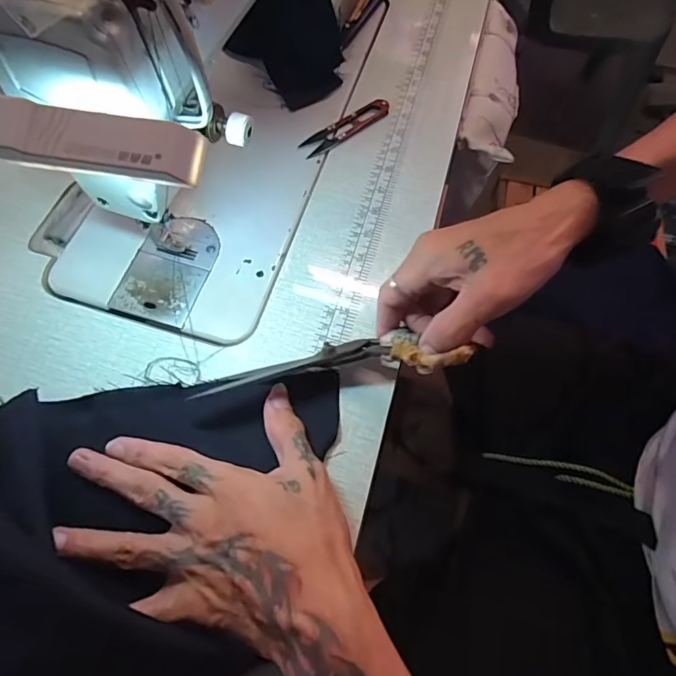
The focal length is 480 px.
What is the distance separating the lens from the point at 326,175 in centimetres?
42.9

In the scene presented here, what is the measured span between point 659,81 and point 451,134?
5.118 ft

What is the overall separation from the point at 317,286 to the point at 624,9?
51.57 inches

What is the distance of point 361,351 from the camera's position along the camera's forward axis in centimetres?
33.1

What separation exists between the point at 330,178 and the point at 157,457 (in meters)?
0.272

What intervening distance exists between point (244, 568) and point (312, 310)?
7.13 inches

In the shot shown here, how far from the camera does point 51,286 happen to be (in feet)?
1.251

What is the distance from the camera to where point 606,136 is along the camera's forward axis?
1409 millimetres

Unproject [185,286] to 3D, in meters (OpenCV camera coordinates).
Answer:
(-0.122, -0.043, 0.381)

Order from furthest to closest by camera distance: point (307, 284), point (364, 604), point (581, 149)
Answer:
point (581, 149) > point (307, 284) > point (364, 604)

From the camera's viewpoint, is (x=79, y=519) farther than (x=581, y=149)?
No

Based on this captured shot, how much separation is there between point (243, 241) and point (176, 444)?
6.75 inches

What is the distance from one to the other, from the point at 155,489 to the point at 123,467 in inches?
1.10

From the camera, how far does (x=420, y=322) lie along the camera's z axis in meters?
0.344

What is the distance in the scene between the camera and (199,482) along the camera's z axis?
0.304 m

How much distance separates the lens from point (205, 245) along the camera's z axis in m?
0.396

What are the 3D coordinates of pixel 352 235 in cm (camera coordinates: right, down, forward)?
(1.2, -9.0, 40.3)

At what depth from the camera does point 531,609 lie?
0.529 meters

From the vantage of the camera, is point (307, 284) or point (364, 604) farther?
point (307, 284)

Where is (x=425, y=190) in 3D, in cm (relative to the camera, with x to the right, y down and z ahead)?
(8.0, -13.8, 42.9)

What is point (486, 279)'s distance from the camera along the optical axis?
0.271 m

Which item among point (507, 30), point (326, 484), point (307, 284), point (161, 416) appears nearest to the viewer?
point (326, 484)

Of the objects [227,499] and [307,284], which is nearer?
[227,499]
